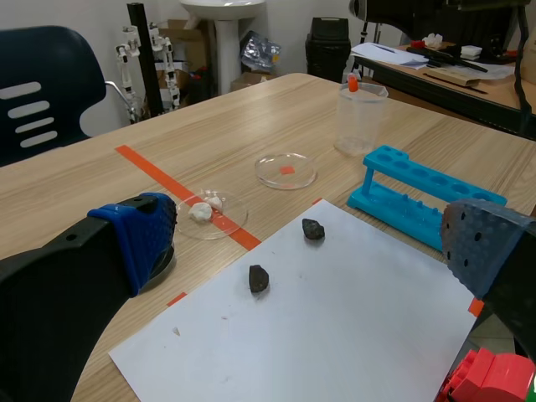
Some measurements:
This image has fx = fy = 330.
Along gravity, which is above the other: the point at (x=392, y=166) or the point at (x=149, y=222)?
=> the point at (x=149, y=222)
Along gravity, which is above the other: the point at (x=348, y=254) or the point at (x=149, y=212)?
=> the point at (x=149, y=212)
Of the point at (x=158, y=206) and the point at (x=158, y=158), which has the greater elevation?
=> the point at (x=158, y=206)
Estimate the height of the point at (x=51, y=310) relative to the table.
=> 20.3 cm
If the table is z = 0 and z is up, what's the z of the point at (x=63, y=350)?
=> 19.3 cm
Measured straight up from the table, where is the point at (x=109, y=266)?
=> 19.5 cm
